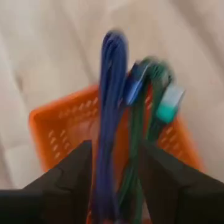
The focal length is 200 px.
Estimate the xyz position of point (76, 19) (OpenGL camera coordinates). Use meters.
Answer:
(-0.045, 0.116, -0.252)

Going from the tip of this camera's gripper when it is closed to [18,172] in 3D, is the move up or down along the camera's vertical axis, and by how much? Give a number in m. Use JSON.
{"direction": "down", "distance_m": 0.054}

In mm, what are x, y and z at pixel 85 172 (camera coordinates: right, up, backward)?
(-10, -23, -74)

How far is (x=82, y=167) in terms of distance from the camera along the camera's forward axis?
71mm

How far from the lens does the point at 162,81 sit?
15.0cm

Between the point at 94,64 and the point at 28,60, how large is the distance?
0.283 feet

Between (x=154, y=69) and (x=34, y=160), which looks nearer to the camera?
(x=154, y=69)

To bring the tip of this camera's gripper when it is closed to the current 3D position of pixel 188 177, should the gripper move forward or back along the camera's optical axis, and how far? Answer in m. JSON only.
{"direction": "back", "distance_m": 0.042}

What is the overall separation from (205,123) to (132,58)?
0.357 feet

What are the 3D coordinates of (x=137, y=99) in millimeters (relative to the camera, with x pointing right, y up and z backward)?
(19, 9, -152)

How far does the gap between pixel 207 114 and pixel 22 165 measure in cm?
22.0

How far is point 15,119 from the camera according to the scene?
24.3 centimetres

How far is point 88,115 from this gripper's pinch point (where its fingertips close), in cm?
10.1

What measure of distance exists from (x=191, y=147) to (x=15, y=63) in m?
0.225

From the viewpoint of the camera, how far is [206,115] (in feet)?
0.741

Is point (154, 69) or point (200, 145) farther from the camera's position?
point (200, 145)

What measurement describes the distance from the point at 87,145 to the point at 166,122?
0.240 ft

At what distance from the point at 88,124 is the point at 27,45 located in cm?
13.5

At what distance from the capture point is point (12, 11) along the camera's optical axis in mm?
262

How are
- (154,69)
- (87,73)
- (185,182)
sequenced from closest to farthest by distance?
1. (185,182)
2. (154,69)
3. (87,73)

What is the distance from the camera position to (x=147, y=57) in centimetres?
23.9

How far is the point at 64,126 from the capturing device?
0.201m

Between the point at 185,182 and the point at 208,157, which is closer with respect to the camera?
the point at 185,182

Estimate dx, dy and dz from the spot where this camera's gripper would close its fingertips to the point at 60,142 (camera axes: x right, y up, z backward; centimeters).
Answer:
(-4.9, -0.8, -7.2)

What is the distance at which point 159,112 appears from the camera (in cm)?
14.5

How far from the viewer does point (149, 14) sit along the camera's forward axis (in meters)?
0.245

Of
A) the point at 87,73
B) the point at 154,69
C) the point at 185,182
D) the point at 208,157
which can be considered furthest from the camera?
the point at 87,73
